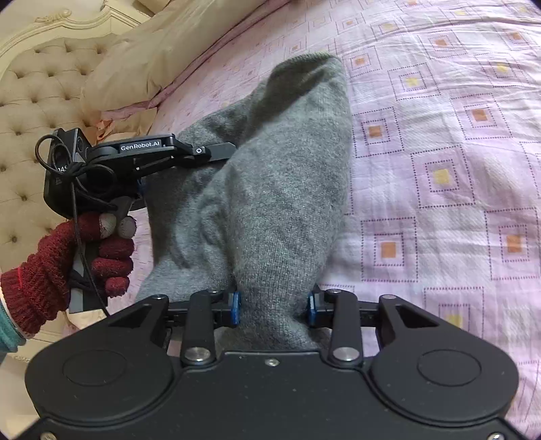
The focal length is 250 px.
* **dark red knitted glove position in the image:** [68, 257]
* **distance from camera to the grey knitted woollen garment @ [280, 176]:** 6.0 inches
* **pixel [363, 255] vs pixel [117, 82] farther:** pixel [117, 82]
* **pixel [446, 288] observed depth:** 4.4 inches
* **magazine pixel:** no magazine visible
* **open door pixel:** not in frame
